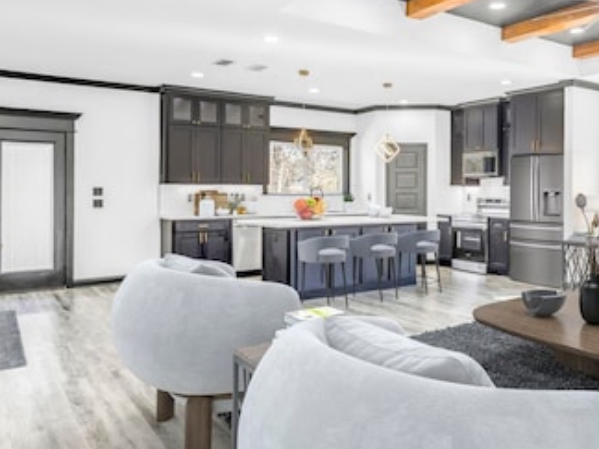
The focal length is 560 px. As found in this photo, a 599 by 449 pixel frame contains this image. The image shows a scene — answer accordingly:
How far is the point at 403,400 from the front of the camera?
1212mm

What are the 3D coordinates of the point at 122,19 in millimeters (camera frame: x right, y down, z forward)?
(-1331, -1603, 4532)

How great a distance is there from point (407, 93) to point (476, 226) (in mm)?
2191

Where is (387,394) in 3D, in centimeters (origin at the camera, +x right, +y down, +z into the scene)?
(20, 36, 124)

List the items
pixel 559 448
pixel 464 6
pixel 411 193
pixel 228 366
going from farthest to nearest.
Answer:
pixel 411 193 → pixel 464 6 → pixel 228 366 → pixel 559 448

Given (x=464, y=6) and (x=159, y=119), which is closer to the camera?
(x=464, y=6)

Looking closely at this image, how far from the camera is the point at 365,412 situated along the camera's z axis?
1.24 meters

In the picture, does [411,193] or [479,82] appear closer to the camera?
[479,82]

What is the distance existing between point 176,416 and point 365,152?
6.50m

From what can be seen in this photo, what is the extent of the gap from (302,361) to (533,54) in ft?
16.9

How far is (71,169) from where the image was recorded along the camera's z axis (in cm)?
744

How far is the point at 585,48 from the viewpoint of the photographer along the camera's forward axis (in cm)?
553

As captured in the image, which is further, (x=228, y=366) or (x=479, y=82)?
(x=479, y=82)

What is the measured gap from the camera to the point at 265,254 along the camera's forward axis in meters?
6.80

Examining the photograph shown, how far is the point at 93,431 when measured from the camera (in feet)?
10.8

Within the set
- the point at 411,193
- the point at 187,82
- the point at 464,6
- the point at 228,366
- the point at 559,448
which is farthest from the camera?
the point at 411,193

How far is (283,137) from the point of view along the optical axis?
890 cm

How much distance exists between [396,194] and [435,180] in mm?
698

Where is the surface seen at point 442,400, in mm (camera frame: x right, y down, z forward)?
(306, 368, 1183)

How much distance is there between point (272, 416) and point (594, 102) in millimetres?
6606

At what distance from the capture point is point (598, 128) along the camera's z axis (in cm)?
657

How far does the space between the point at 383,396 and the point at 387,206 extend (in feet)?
25.9

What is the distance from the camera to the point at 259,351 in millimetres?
2355
